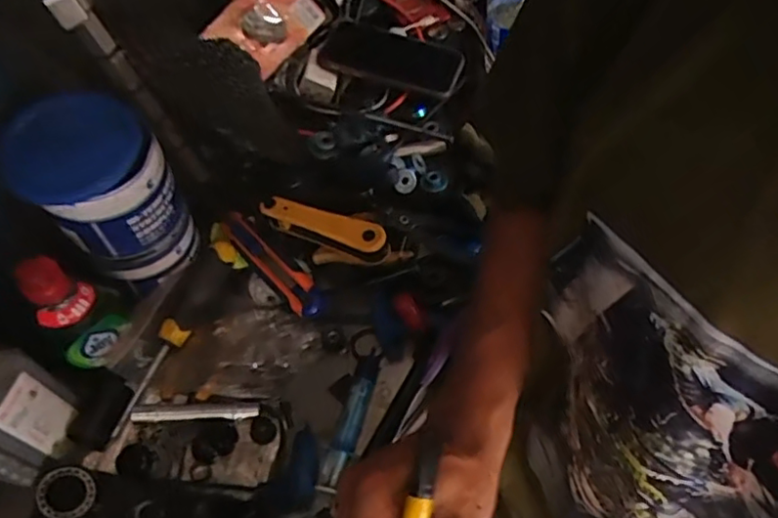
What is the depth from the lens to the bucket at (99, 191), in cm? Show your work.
Opposite edges: (25, 108), (193, 258)
Physical size across the view: about 18.9 cm
Size in the image = sqrt((193 - 25)^2 + (258 - 108)^2) = 225 px
Focal length: about 610 px
Distance = focal length * physical size / size in the image = 610 * 18.9 / 225 = 51.2 cm
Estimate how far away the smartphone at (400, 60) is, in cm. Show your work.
Opposite edges: (324, 42), (459, 79)
Physical size across the view: about 15.8 cm
Size in the image = sqrt((459 - 324)^2 + (79 - 42)^2) = 140 px
Distance = focal length * physical size / size in the image = 610 * 15.8 / 140 = 68.8 cm
